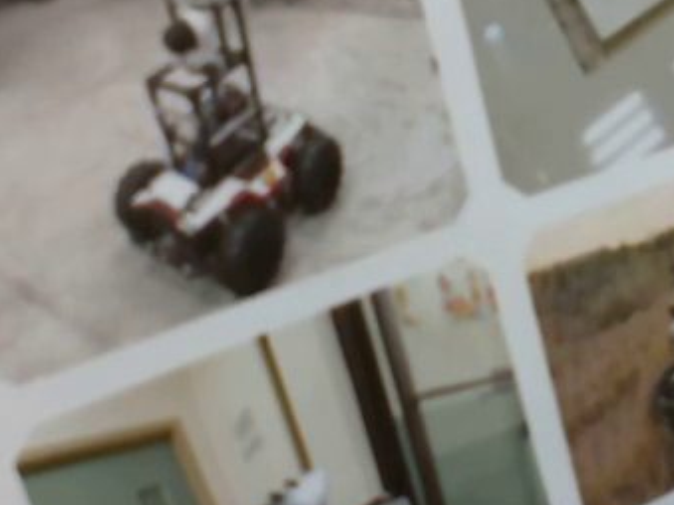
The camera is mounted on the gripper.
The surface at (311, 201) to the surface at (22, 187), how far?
~2.1 centimetres
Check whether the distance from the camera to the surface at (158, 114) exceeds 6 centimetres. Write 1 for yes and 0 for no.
1
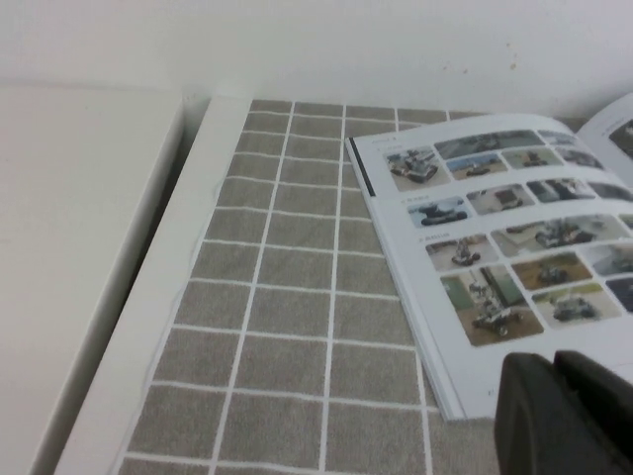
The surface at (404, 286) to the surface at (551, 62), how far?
~30.1 centimetres
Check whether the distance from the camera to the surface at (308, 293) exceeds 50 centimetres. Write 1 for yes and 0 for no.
0
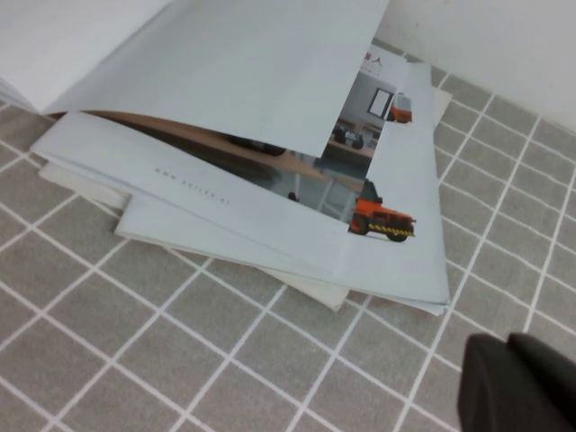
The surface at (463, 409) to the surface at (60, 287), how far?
~25.9 centimetres
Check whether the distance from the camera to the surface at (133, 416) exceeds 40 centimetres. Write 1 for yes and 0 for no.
0
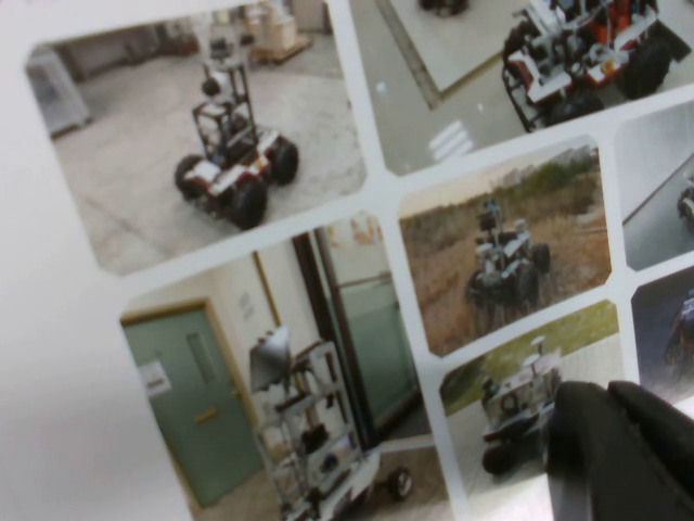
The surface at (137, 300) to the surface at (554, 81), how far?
~7.7 centimetres
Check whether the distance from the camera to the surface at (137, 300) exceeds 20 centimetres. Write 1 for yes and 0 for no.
0
